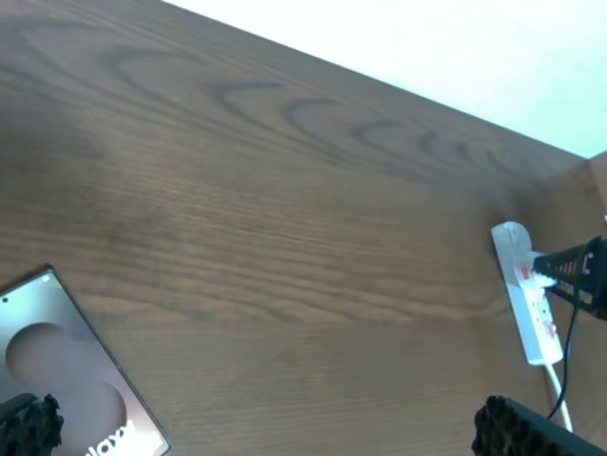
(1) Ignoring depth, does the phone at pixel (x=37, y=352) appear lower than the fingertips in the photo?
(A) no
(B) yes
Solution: (A) no
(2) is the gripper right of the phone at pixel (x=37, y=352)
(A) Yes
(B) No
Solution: (A) Yes
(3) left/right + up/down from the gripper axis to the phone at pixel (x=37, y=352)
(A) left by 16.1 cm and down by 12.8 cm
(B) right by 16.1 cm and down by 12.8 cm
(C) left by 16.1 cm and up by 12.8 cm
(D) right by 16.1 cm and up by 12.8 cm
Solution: (A) left by 16.1 cm and down by 12.8 cm
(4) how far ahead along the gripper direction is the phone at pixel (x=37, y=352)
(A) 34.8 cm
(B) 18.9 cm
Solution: (B) 18.9 cm
